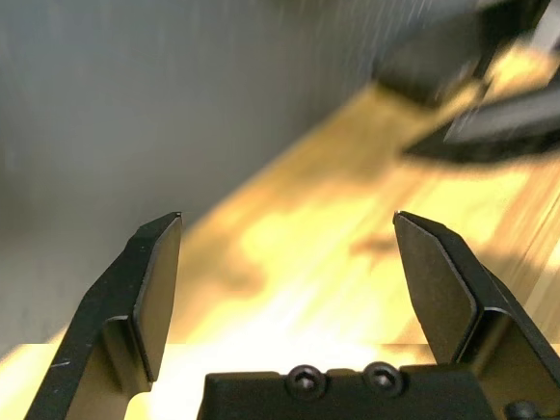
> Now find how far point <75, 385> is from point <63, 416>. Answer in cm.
approx. 0.5 centimeters
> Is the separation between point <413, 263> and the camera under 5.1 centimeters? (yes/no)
no
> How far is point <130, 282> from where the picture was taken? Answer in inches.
approx. 3.3 inches
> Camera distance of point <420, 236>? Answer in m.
approx. 0.112 meters
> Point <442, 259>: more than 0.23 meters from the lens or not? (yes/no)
no
